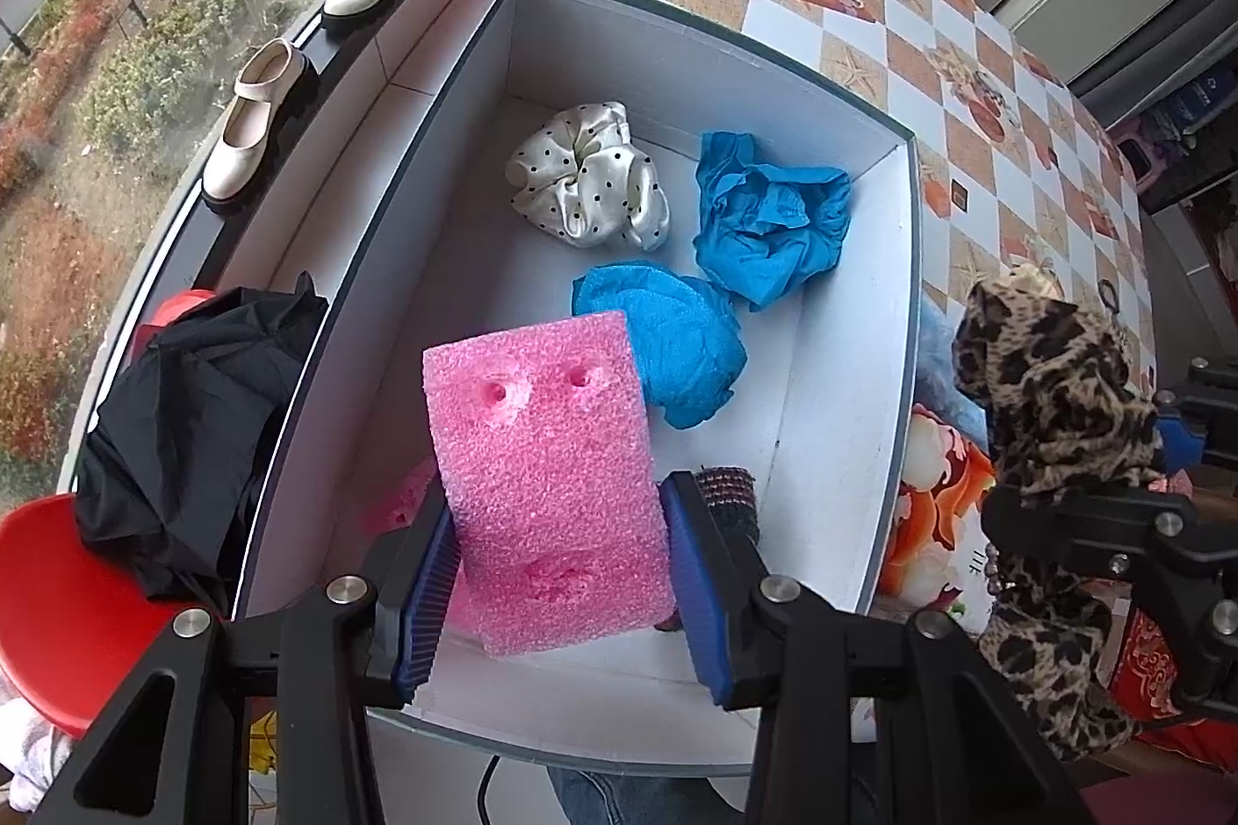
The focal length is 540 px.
Operator: The upright pink foam block at pixel (550, 491) width in cm? Tell me briefly.
Robot: Best guess: 4.2 centimetres.
Operator: depth from camera for the white cardboard box at pixel (896, 384)
I need it in cm. Tell me briefly.
Robot: 18.3 centimetres.
Operator: How far would I have to move to get from the white cardboard box at pixel (896, 384) to the upright pink foam block at pixel (550, 491) in a straight line in cm? Tell me briefly.
Robot: That's roughly 15.6 centimetres.
